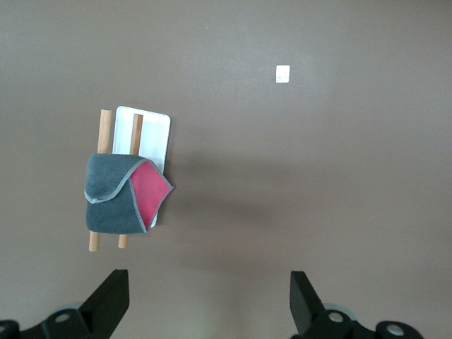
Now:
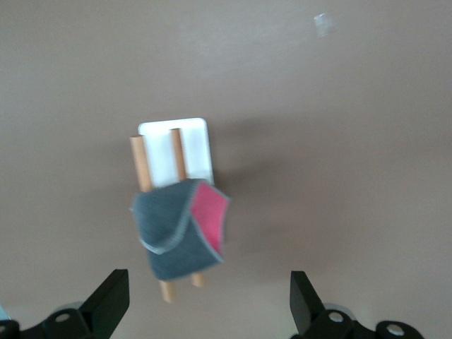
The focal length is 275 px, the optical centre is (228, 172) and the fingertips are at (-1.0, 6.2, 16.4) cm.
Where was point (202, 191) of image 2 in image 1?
[146, 168]
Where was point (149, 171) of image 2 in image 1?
[111, 143]
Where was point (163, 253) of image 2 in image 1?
[96, 205]
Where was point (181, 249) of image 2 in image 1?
[113, 209]
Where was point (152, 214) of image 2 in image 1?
[98, 172]
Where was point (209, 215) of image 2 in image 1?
[149, 193]
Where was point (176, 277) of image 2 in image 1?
[103, 232]
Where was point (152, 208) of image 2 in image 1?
[100, 167]
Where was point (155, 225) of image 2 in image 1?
[97, 181]
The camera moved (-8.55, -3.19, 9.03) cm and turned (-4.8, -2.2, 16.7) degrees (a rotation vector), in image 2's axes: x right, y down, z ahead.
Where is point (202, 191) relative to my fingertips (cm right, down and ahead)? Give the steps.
Match in image 1: (146, 168)
Lens distortion: small
Corrected for the turn = (146, 168) rotated by (4.8, 2.2, -16.7) degrees = (156, 167)
Shift in x = 156 - 202 = -46 px
Pixels from centre = 156 - 228 = -72 px
Depth = (focal length * move right - pixels from centre * move ahead) / shift = (275 * (-8.55) - (-72) * 9.03) / (-46) = (-2351.25 - (-650.16)) / (-46) = -1701.09 / (-46) = 37.0 cm
Right of the camera = (x - centre x) * depth / focal length = (202 - 228) * 37.0 / 275 = -3.5 cm
Down from the camera = (y - centre y) * depth / focal length = (191 - 172) * 37.0 / 275 = 2.6 cm
Offset = (right, down, depth) - fingertips = (-3.5, 2.6, 37.0) - (-1.0, 6.2, 16.4) = (-2.5, -3.6, 20.6) cm
Would closing now pinch that exact spot? no
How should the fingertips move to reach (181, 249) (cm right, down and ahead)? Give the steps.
Match in image 1: (113, 209)
Lens distortion: small
Corrected for the turn = (113, 209) rotated by (4.8, 2.2, -16.7) degrees = (138, 215)
Shift in x = 138 - 181 = -43 px
Pixels from centre = 138 - 228 = -90 px
Depth = (focal length * move right - pixels from centre * move ahead) / shift = (275 * (-8.55) - (-90) * 9.03) / (-43) = (-2351.25 - (-812.7)) / (-43) = -1538.55 / (-43) = 35.8 cm
Right of the camera = (x - centre x) * depth / focal length = (181 - 228) * 35.8 / 275 = -6.1 cm
Down from the camera = (y - centre y) * depth / focal length = (249 - 172) * 35.8 / 275 = 10.0 cm
Offset = (right, down, depth) - fingertips = (-6.1, 10.0, 35.8) - (-1.0, 6.2, 16.4) = (-5.1, 3.8, 19.4) cm
Would closing now pinch that exact spot? no
